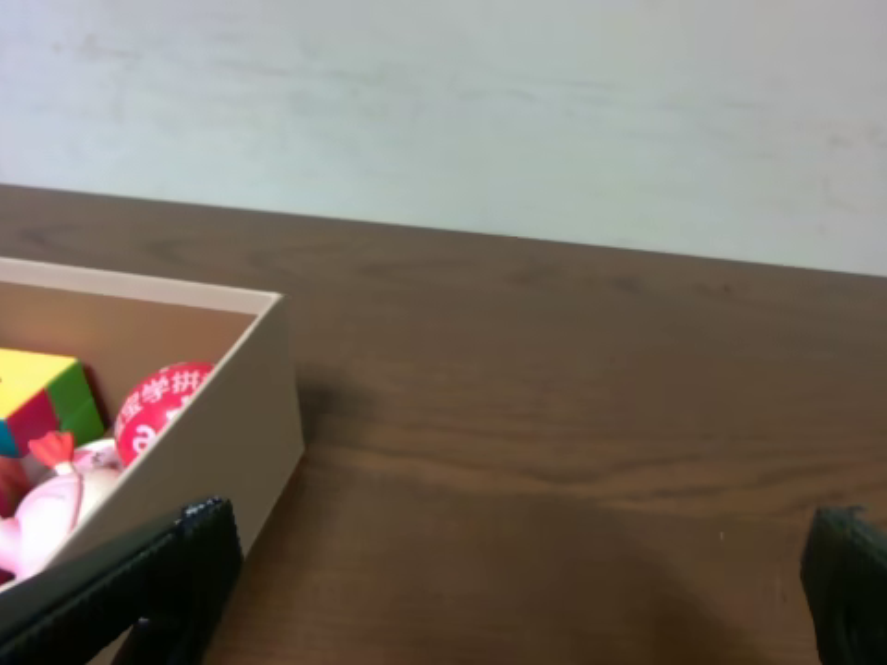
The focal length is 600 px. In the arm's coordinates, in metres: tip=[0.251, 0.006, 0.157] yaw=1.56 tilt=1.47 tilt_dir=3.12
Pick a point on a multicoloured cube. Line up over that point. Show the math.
Multicoloured cube: pixel (13, 396)
Going straight down, the gripper lands: below the image
Gap right in the image ≈ -0.236 m
Gap up in the image ≈ 0.163 m
Image right, in the arm's axes = (cos(yaw), sin(yaw)) = (cos(1.56), sin(1.56)) = (0.011, 1.000)
Image up, in the arm's axes = (-sin(yaw), cos(yaw)) = (-1.000, 0.011)
Move = gap right · image right + gap up · image up = -0.236 · (0.011, 1.000) + 0.163 · (-1.000, 0.011) = (-0.166, -0.234) m
New position = tip + move = (0.251, 0.006) + (-0.166, -0.234) = (0.085, -0.228) m
Distance to move = √((-0.166)² + (-0.234)²) = 0.287 m
Lined up to begin with (within 0.02 m)? 0.287 ≥ 0.02, so no
